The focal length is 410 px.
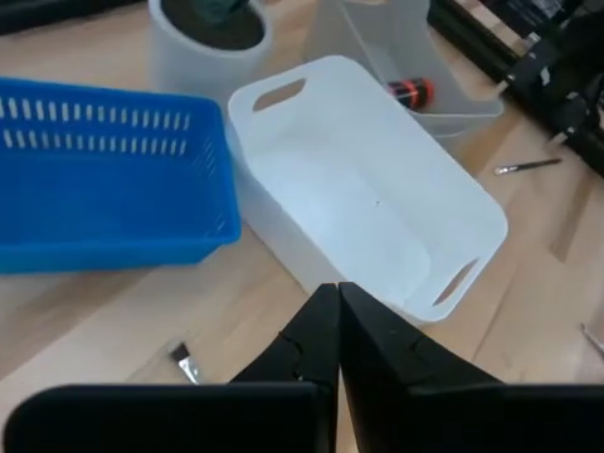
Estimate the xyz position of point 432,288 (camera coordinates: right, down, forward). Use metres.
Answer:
(0.110, 0.052, 0.342)

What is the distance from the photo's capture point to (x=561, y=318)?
15.49 inches

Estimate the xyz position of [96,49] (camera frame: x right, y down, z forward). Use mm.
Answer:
(-176, -151, 349)

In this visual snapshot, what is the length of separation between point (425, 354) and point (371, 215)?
11.85 inches

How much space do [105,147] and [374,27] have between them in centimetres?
34.4

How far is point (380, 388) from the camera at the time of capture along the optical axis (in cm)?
6.7

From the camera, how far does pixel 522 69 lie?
1.878ft

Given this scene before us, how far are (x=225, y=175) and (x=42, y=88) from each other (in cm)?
12.3

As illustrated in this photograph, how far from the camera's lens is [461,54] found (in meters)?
0.584

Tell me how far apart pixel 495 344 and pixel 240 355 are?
223 millimetres

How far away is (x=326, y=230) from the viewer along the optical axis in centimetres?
33.8

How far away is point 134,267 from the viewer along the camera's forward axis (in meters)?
0.269

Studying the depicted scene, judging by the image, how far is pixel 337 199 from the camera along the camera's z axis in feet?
1.180

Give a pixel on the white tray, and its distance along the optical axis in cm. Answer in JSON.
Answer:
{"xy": [368, 208], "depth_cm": 36.7}

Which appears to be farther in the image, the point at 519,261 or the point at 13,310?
the point at 519,261

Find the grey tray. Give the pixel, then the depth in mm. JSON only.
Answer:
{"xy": [403, 68], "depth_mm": 490}

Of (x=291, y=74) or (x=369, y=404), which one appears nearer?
(x=369, y=404)

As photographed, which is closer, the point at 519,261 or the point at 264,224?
the point at 264,224

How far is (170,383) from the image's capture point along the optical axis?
24.5 centimetres
